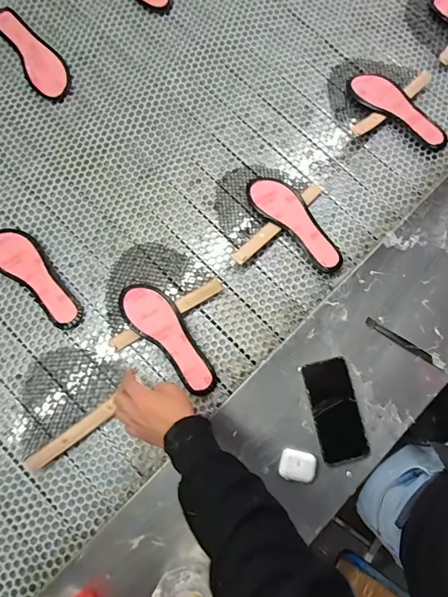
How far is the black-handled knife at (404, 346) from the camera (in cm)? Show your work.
Edges: (365, 320), (444, 368)
Physical size across the view ≈ 16.0 cm
Apparent size = √((444 − 365)² + (368 − 320)²) = 92 px
Focal length ≈ 370 px
Distance from the camera = focal length × physical size / apparent size = 370 × 16.0 / 92 = 64.3 cm
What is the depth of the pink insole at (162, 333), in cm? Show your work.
Edges: (124, 288), (215, 387)
Physical size across the view ≈ 23.8 cm
Apparent size = √((215 − 124)² + (387 − 288)²) = 134 px
Distance from the camera = focal length × physical size / apparent size = 370 × 23.8 / 134 = 65.7 cm
